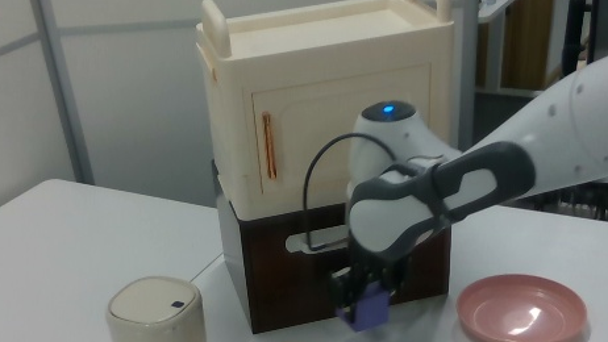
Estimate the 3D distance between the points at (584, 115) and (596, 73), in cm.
4.0
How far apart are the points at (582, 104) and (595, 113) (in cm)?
1.7
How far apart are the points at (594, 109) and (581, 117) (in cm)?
1.5
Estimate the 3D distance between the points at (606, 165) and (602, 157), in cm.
1.3
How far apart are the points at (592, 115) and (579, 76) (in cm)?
4.8
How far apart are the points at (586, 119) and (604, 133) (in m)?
0.02
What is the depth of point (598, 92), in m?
0.74
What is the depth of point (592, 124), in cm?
74.3
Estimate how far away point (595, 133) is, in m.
0.74
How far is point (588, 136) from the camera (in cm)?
75.1
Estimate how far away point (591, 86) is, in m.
0.74
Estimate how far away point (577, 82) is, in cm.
76.4
